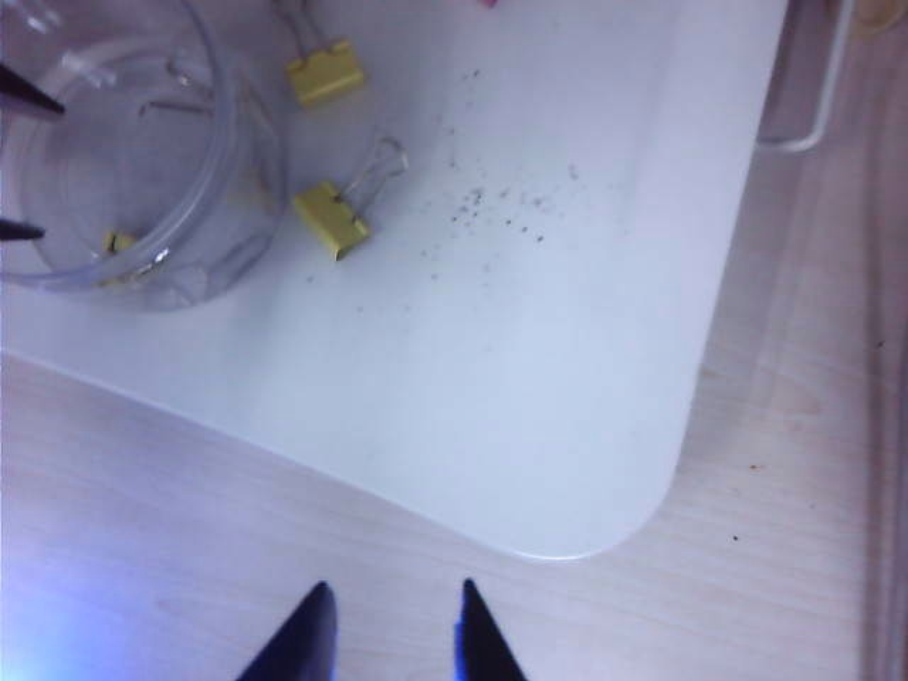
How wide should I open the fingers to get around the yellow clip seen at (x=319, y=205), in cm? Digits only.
1.6

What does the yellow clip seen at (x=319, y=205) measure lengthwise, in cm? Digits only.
2.6

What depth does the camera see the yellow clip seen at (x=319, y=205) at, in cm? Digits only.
23.5

